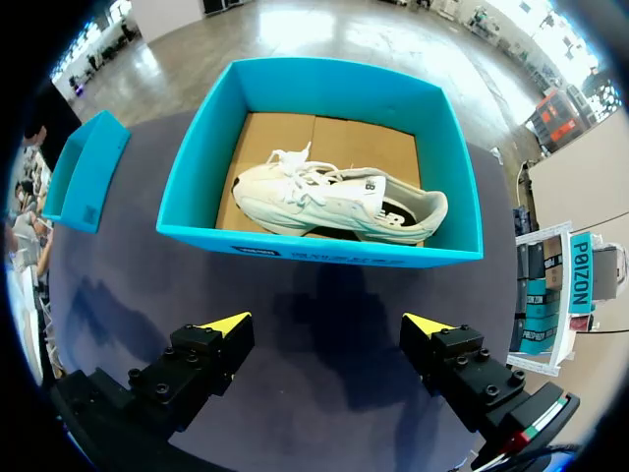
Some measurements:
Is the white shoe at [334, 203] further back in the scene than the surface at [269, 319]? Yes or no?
no

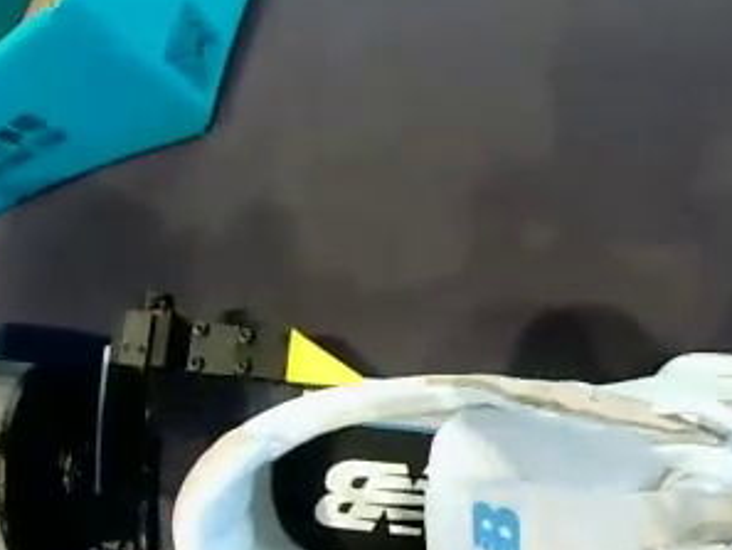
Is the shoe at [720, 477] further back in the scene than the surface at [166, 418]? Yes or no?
no

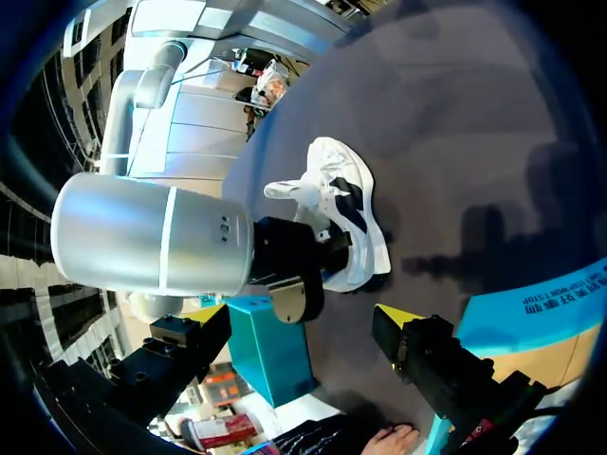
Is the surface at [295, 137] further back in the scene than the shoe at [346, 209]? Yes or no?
yes

